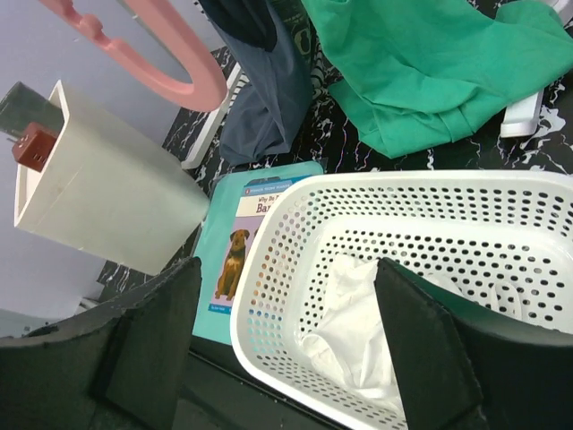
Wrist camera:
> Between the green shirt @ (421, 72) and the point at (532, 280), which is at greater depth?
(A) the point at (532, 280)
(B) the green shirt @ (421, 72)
(B) the green shirt @ (421, 72)
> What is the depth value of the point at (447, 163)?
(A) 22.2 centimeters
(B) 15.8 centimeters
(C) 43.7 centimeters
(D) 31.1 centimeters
(C) 43.7 centimeters
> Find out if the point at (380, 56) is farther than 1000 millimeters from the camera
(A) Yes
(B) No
(B) No
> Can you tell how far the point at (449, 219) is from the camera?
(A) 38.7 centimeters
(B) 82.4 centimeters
(A) 38.7 centimeters
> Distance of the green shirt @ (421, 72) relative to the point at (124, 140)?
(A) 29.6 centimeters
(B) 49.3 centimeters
(B) 49.3 centimeters
